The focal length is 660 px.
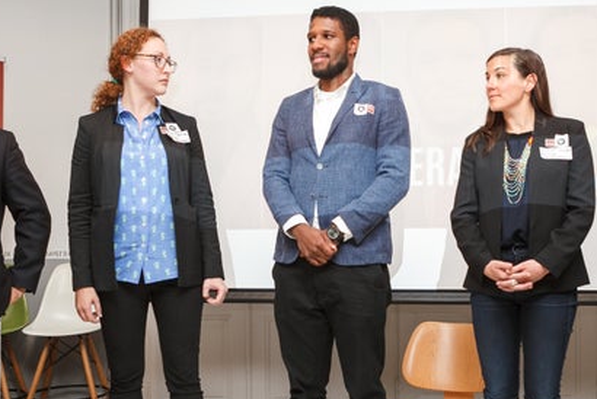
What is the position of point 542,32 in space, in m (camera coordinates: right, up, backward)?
(1.14, 0.78, -3.08)

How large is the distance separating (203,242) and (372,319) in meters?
0.62

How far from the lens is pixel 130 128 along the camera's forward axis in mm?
2206

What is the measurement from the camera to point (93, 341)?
398 centimetres

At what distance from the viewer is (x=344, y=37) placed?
2113 millimetres

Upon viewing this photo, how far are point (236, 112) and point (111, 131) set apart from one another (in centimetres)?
117

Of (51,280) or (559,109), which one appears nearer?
(559,109)

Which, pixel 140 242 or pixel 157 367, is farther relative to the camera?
pixel 157 367

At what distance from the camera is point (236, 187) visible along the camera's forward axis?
10.8 feet

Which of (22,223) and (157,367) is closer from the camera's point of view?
(22,223)

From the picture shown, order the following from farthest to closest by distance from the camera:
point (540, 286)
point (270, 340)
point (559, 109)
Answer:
point (270, 340), point (559, 109), point (540, 286)

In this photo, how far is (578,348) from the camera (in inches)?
138

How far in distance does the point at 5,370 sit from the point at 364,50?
8.89 feet

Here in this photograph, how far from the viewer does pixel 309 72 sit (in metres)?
3.26

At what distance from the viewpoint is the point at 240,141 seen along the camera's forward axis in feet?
10.8

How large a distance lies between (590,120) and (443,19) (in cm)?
84

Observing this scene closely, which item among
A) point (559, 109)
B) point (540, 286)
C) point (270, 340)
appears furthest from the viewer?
point (270, 340)

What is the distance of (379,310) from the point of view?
202cm

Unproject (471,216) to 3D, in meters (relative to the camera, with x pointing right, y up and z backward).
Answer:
(0.55, -0.05, -2.05)

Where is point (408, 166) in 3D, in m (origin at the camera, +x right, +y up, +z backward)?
(0.36, 0.10, -2.11)

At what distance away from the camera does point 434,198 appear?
3106mm

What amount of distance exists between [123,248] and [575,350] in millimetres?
2605

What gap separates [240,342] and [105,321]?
174 cm
